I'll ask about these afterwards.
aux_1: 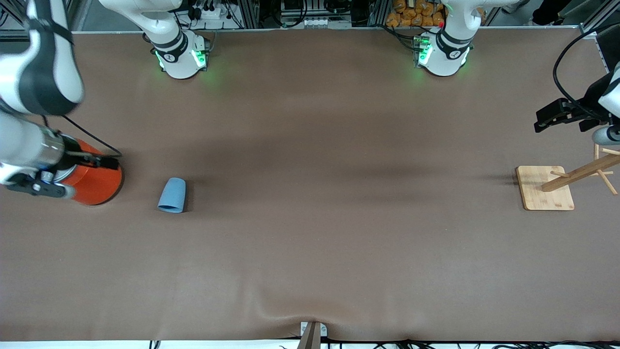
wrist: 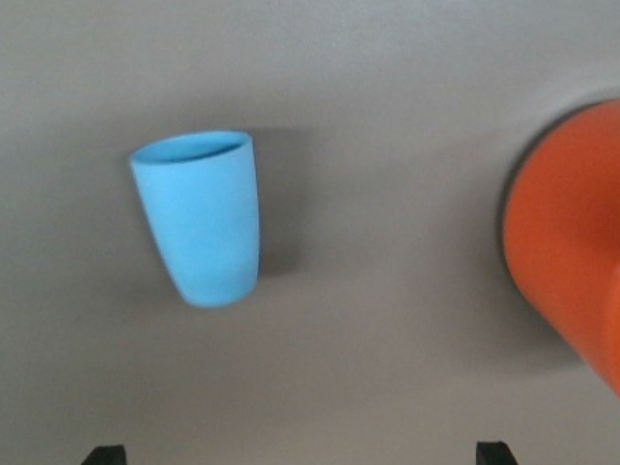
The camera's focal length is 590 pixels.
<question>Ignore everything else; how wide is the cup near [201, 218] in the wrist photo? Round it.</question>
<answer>Roughly 7 cm.</answer>
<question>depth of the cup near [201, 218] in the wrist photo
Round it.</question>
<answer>It's roughly 37 cm from the lens.</answer>
